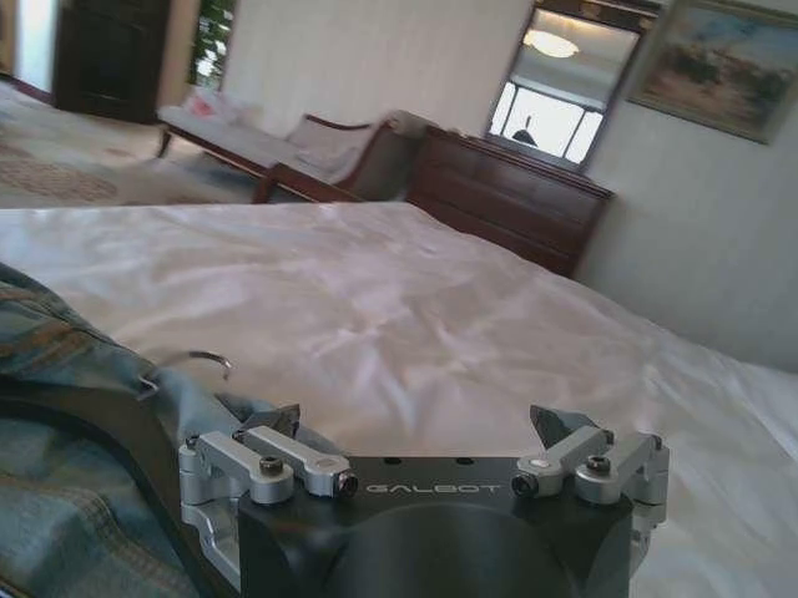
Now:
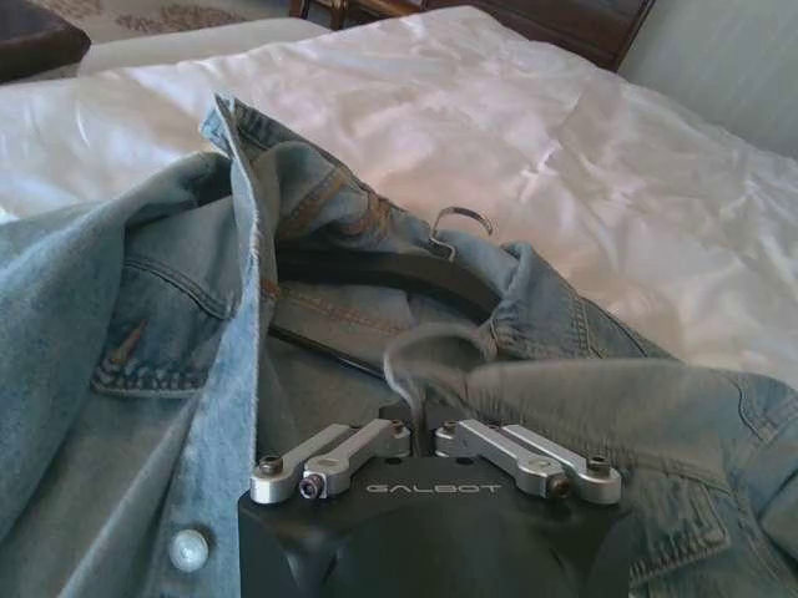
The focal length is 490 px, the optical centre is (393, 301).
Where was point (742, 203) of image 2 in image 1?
[626, 386]
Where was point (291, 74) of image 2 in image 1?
[135, 228]
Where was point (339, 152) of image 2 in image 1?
[127, 295]
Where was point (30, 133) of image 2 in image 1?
out of view
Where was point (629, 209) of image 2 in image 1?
[451, 376]
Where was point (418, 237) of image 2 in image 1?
[127, 374]
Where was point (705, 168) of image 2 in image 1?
[598, 350]
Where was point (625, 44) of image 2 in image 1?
[580, 248]
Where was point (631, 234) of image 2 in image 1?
[440, 401]
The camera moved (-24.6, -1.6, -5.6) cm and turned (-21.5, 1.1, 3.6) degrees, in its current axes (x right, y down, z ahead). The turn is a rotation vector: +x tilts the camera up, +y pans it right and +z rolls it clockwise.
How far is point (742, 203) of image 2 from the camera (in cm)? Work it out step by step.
In image 1: (626, 386)
Lens distortion: small
Without the rotation = (626, 386) rotated by (21.5, -1.1, -3.6) degrees = (616, 185)
Parallax in x = 616 - 742 = -126 px
Pixels from centre = 616 - 393 = 223 px
Depth = (focal length * move right - pixels from centre * move ahead) / parallax = (490 * (-24.6) - 223 * (-5.6)) / (-126) = (-12054 - (-1248.8)) / (-126) = -10805.2 / (-126) = 85.8 cm
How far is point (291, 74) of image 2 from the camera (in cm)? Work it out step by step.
In image 1: (135, 228)
Lens distortion: small
Without the rotation = (135, 228) rotated by (21.5, -1.1, -3.6) degrees = (76, 37)
Parallax in x = 76 - 291 = -215 px
Pixels from centre = 76 - 393 = -317 px
Depth = (focal length * move right - pixels from centre * move ahead) / parallax = (490 * (-24.6) - (-317) * (-5.6)) / (-215) = (-12054 - 1775.2) / (-215) = -13829.2 / (-215) = 64.3 cm
